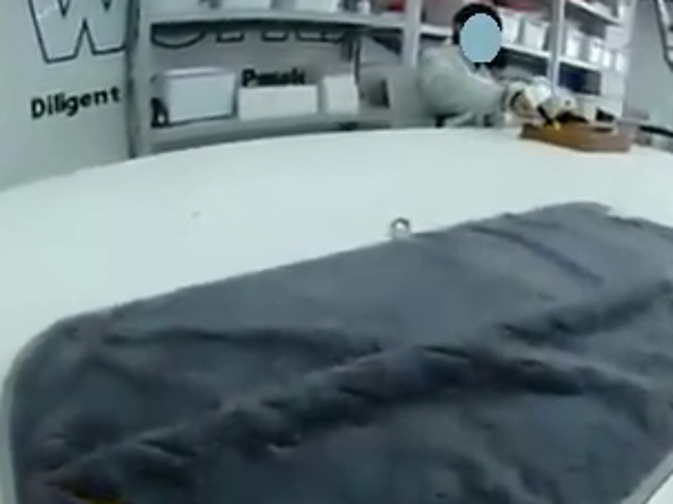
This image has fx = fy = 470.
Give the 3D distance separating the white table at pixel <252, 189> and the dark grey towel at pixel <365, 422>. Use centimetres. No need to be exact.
50 cm
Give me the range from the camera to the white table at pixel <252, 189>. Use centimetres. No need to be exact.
66 cm
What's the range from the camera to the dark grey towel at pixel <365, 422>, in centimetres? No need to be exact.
21 cm
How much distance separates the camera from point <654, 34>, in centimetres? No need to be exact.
427 cm
